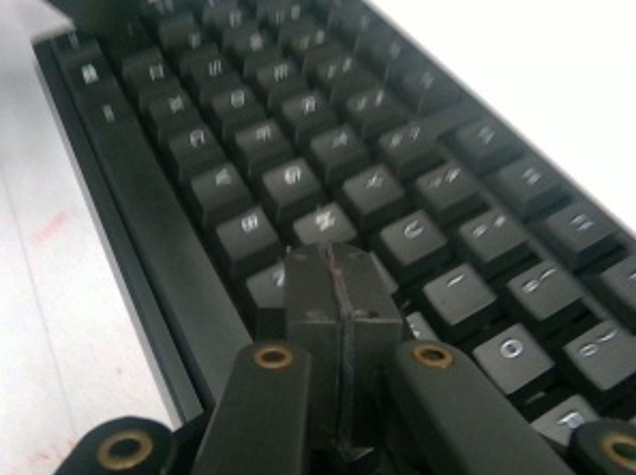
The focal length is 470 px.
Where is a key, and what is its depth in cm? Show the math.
Position in the image: (461, 300)
Endpoints: (443, 274), (475, 330)
Apparent size = √((475 - 443)² + (330 - 274)²) = 64 px
Physical size ≈ 1.5 cm
Distance = focal length × physical size / apparent size = 470 × 1.5 / 64 = 11.0 cm
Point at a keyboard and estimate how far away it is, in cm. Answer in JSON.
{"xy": [275, 133], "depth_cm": 14.7}
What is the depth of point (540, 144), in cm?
16.8
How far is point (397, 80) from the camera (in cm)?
15.9
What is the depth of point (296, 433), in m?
0.056
